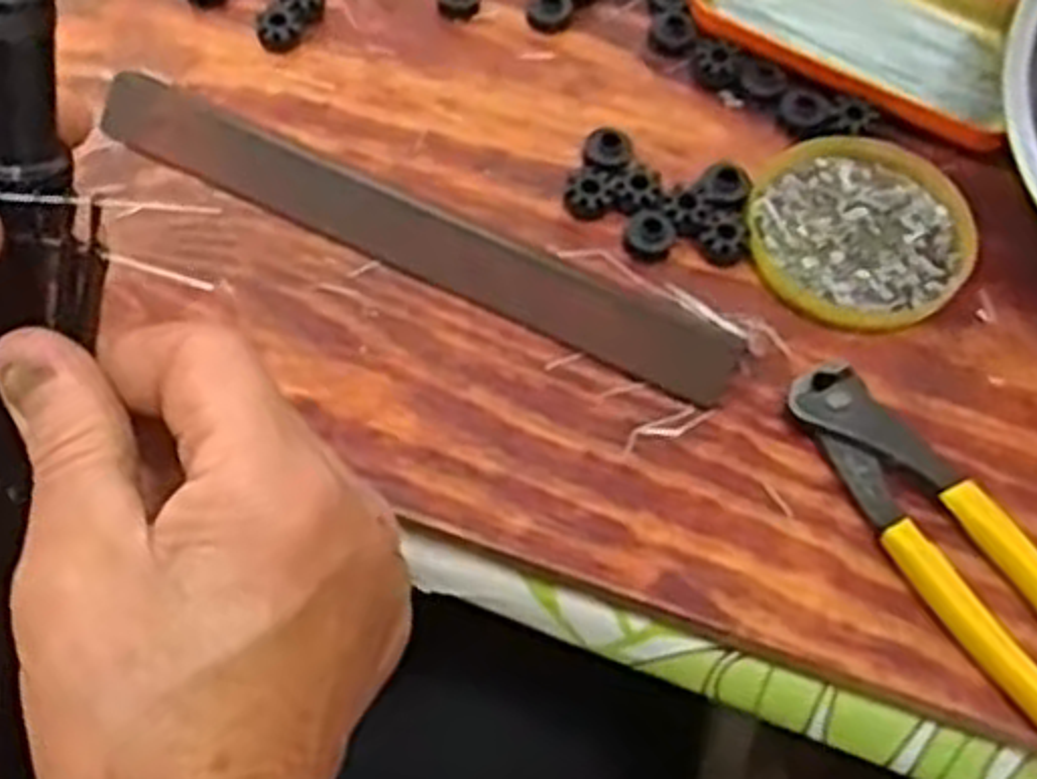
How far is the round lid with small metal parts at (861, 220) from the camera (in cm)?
51.9
